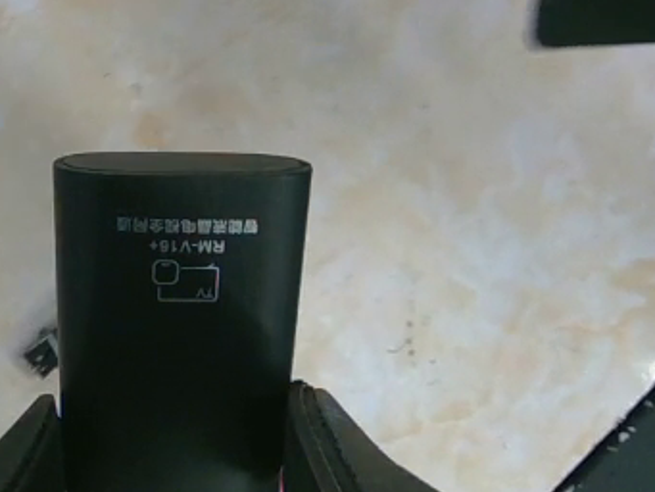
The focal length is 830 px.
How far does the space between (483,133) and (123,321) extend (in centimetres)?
22.8

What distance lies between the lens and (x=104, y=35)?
0.260 m

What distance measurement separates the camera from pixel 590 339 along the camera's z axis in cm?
35.4

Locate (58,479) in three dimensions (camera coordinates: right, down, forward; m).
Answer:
(-0.042, 0.037, 0.124)

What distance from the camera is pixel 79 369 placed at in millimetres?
128

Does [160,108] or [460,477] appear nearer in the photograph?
[160,108]

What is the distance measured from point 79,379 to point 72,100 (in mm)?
149

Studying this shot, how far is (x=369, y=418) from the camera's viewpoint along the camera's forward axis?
30.6cm

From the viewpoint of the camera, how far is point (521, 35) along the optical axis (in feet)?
1.108

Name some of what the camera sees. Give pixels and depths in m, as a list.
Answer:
- remote [181,306]: 0.127 m

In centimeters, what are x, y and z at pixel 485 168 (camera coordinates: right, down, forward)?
(5.7, -2.9, 33.0)

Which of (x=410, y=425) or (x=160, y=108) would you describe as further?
(x=410, y=425)

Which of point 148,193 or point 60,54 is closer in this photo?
point 148,193

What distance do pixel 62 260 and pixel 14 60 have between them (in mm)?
145

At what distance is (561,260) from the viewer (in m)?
0.347

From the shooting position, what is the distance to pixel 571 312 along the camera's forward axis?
35.0 cm

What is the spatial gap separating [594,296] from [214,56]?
0.602 feet

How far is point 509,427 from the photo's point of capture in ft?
1.100
